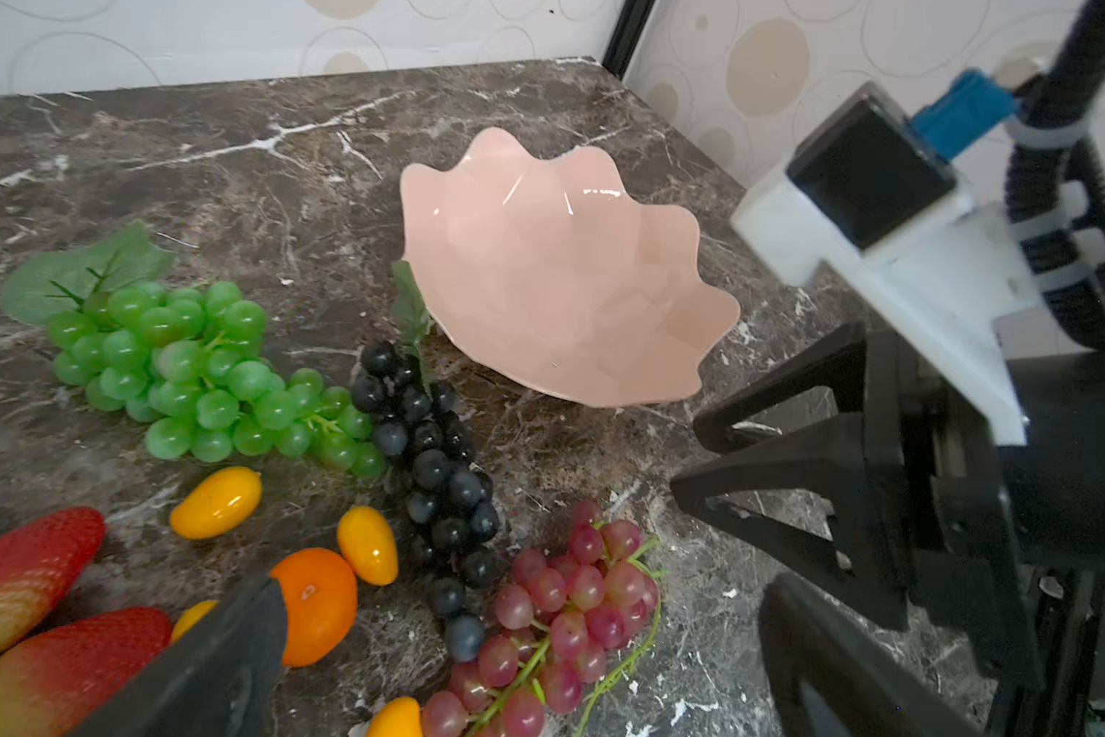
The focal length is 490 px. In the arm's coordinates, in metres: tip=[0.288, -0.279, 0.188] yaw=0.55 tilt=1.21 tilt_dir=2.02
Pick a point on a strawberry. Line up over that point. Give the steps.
Strawberry: pixel (1, 589)
Spot straight below the gripper: (414, 711)
Error right in the picture ~ -0.165 m
Error up in the picture ~ 0.031 m
Picture right, in the arm's axes = (cos(yaw), sin(yaw)) = (cos(0.55), sin(0.55)) = (0.853, 0.523)
Picture up, in the arm's axes = (-sin(yaw), cos(yaw)) = (-0.523, 0.853)
Move = error right * picture right + error up * picture up = -0.165 * (0.853, 0.523) + 0.031 * (-0.523, 0.853) = (-0.157, -0.060) m
Goal = tip + move = (0.288, -0.279) + (-0.157, -0.060) = (0.131, -0.339) m
Length of the move = sqrt((-0.157)**2 + (-0.060)**2) = 0.168 m
Lined up already (within 0.02 m)? 0.168 >= 0.02, so no
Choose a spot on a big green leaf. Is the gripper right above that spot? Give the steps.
Big green leaf: pixel (54, 280)
Spot straight below the gripper: (414, 711)
Error right in the picture ~ -0.209 m
Error up in the picture ~ 0.159 m
Picture right, in the arm's axes = (cos(yaw), sin(yaw)) = (cos(0.55), sin(0.55)) = (0.853, 0.523)
Picture up, in the arm's axes = (-sin(yaw), cos(yaw)) = (-0.523, 0.853)
Move = error right * picture right + error up * picture up = -0.209 * (0.853, 0.523) + 0.159 * (-0.523, 0.853) = (-0.261, 0.026) m
Goal = tip + move = (0.288, -0.279) + (-0.261, 0.026) = (0.027, -0.253) m
Length of the move = sqrt((-0.261)**2 + 0.026**2) = 0.262 m
Lined up (within 0.02 m)? 0.262 >= 0.02, so no
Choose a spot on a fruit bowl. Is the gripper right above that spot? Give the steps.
Fruit bowl: pixel (557, 277)
Spot straight below the gripper: (414, 711)
Error right in the picture ~ 0.081 m
Error up in the picture ~ 0.278 m
Picture right, in the arm's axes = (cos(yaw), sin(yaw)) = (cos(0.55), sin(0.55)) = (0.853, 0.523)
Picture up, in the arm's axes = (-sin(yaw), cos(yaw)) = (-0.523, 0.853)
Move = error right * picture right + error up * picture up = 0.081 * (0.853, 0.523) + 0.278 * (-0.523, 0.853) = (-0.076, 0.279) m
Goal = tip + move = (0.288, -0.279) + (-0.076, 0.279) = (0.212, 0.000) m
Length of the move = sqrt((-0.076)**2 + 0.279**2) = 0.289 m
Lined up (within 0.02 m)? 0.289 >= 0.02, so no
